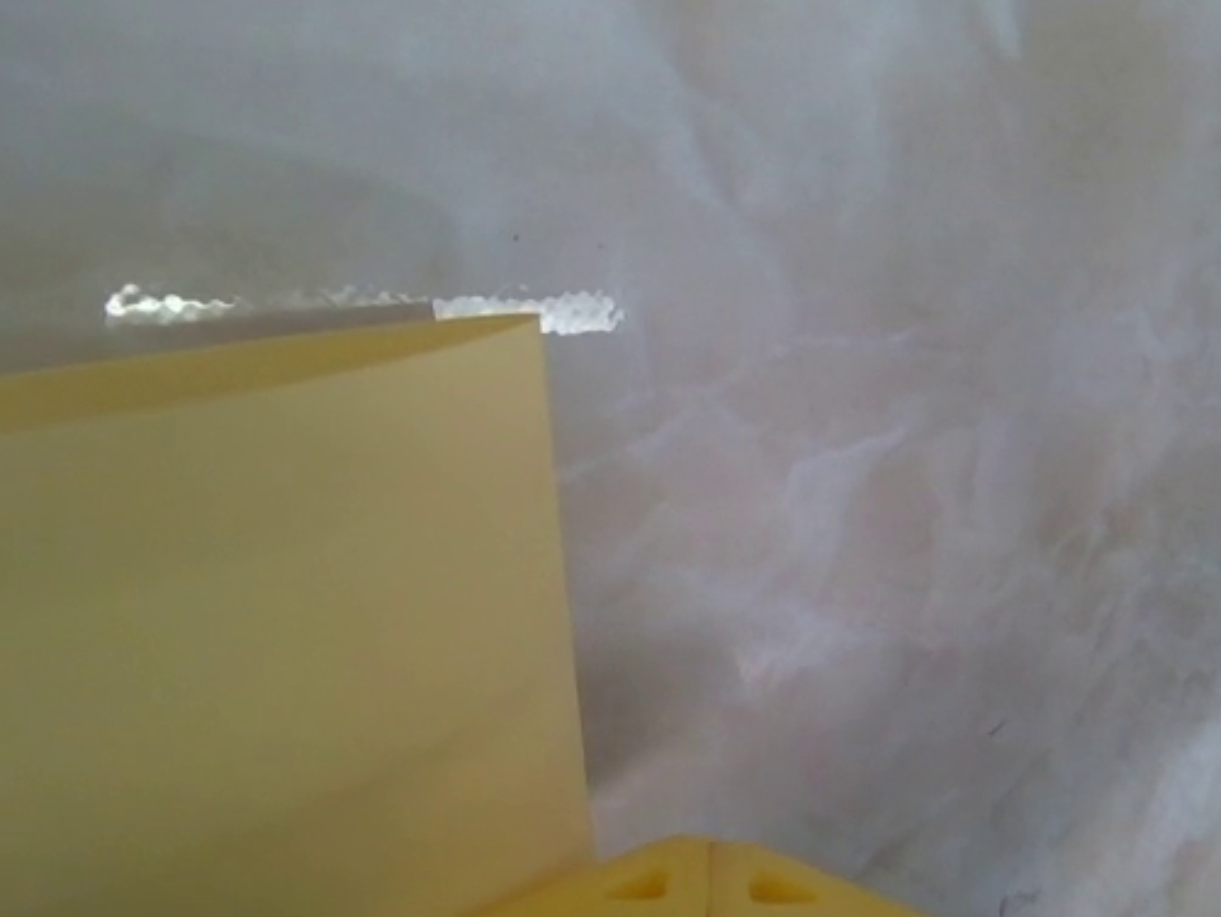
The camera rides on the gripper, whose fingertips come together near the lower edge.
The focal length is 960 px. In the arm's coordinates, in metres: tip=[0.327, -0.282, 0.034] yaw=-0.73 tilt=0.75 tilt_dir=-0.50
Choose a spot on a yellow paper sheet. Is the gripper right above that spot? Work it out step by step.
Yellow paper sheet: pixel (263, 723)
Spot straight below the gripper: (604, 811)
Gap right in the image ≈ -0.037 m
Gap up in the image ≈ 0.030 m
Image right, in the arm's axes = (cos(yaw), sin(yaw)) = (cos(-0.73), sin(-0.73)) = (0.745, -0.667)
Image up, in the arm's axes = (-sin(yaw), cos(yaw)) = (0.667, 0.745)
Move = gap right * image right + gap up * image up = -0.037 * (0.745, -0.667) + 0.030 * (0.667, 0.745) = (-0.008, 0.047) m
Goal = tip + move = (0.327, -0.282) + (-0.008, 0.047) = (0.319, -0.235) m
Length of the move = sqrt((-0.008)^2 + 0.047^2) = 0.048 m
Lined up (within 0.02 m)? 0.048 >= 0.02, so no
